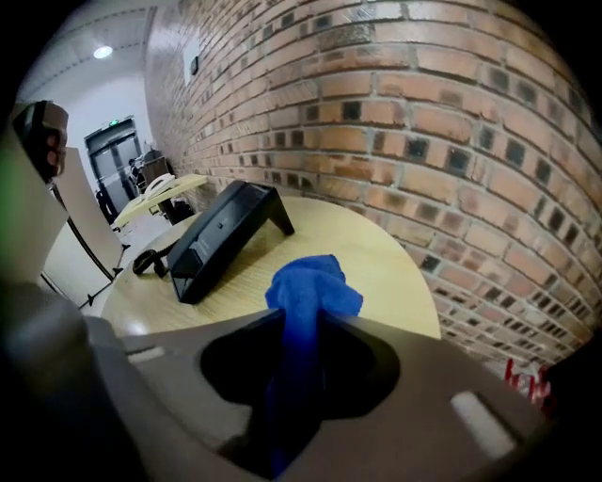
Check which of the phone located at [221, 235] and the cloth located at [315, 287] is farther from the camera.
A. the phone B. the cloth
A.
